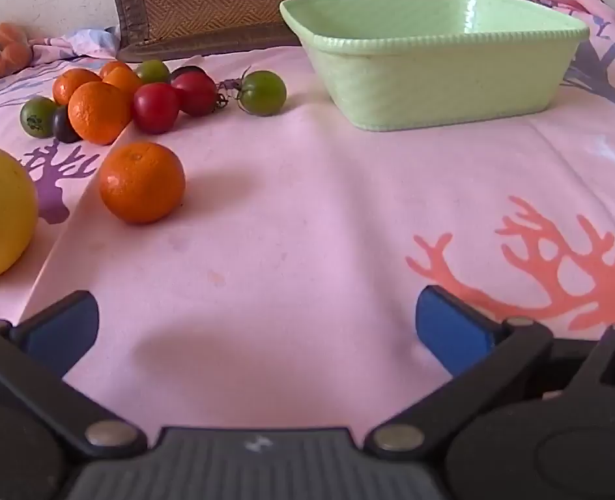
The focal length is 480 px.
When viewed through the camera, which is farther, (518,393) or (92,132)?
(92,132)

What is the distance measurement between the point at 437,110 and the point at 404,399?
166mm

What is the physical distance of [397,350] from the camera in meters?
0.150

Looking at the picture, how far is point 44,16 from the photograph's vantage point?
0.505 meters

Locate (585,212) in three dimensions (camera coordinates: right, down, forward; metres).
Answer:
(0.123, -0.012, 0.189)

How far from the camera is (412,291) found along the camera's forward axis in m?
0.169

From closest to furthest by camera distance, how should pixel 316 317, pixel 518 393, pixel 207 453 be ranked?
1. pixel 207 453
2. pixel 518 393
3. pixel 316 317

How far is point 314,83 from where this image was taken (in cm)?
32.6

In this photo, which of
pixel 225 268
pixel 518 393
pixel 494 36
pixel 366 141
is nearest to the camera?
pixel 518 393

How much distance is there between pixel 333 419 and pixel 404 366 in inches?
1.09

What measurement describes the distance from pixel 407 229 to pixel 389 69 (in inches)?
3.25

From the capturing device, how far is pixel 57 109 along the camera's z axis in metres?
0.277

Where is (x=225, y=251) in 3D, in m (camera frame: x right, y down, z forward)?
(-0.032, 0.001, 0.191)

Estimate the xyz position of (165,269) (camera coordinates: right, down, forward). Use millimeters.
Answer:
(-55, 8, 185)

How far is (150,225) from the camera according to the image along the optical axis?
0.208 m

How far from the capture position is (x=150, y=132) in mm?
276

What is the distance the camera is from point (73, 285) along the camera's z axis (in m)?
0.177

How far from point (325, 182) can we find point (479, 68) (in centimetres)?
10.2

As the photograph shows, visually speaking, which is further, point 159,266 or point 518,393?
point 159,266

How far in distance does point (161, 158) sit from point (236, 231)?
0.046 meters

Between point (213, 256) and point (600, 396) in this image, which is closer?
point (600, 396)

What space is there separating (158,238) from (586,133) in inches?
9.25

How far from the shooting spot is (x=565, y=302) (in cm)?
15.6
